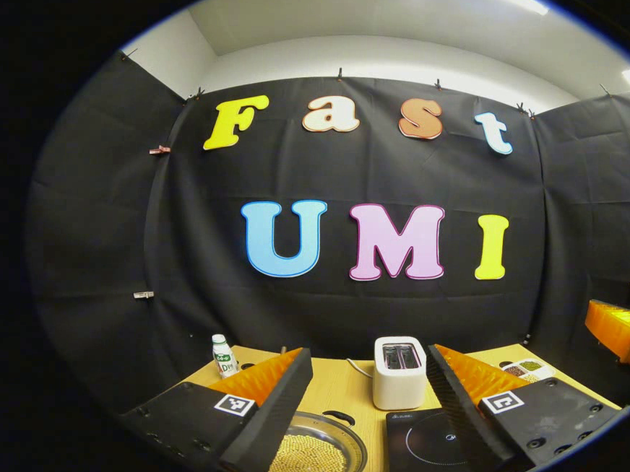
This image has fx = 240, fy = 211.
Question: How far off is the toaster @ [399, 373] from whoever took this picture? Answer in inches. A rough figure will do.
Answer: It's roughly 15 in from the lens.

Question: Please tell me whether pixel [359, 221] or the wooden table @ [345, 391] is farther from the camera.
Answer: Looks like pixel [359, 221].

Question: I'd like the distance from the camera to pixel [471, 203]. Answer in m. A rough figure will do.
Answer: About 0.72 m from the camera.

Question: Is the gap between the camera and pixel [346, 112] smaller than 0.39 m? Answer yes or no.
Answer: No

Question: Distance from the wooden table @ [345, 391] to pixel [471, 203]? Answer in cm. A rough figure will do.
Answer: That's roughly 85 cm.

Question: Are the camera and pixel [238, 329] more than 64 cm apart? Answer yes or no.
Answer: Yes

